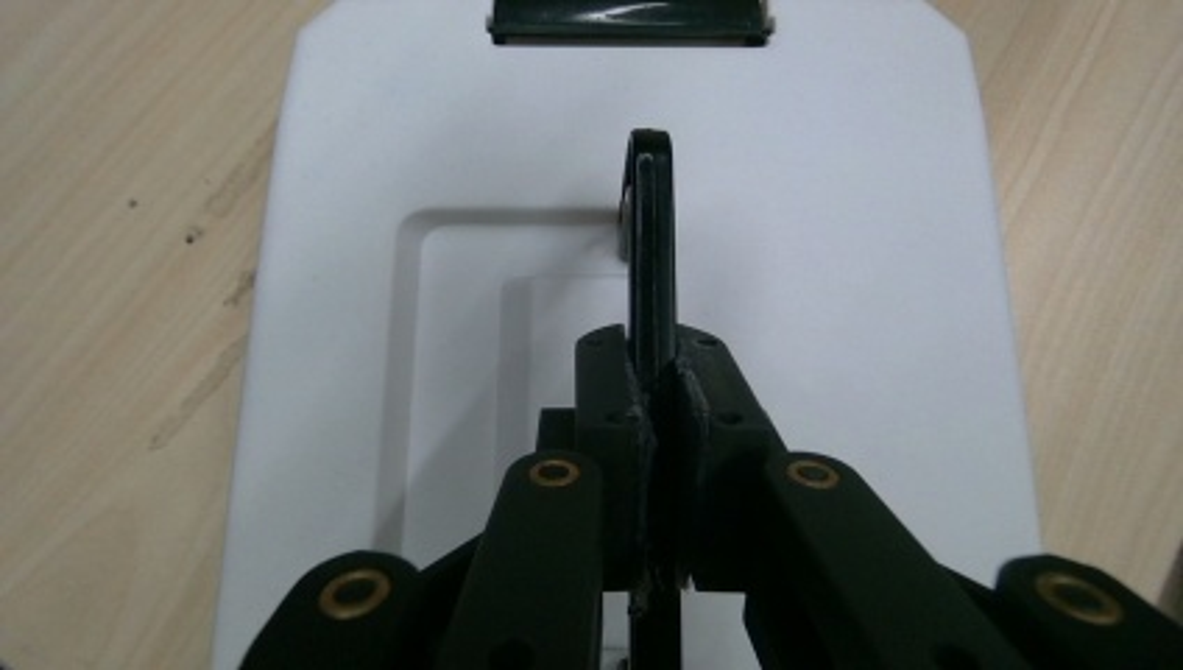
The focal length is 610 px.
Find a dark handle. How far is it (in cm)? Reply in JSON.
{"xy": [648, 258], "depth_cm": 9.8}
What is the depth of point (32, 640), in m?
0.162
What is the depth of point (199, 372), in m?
0.176
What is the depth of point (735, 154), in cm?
13.2
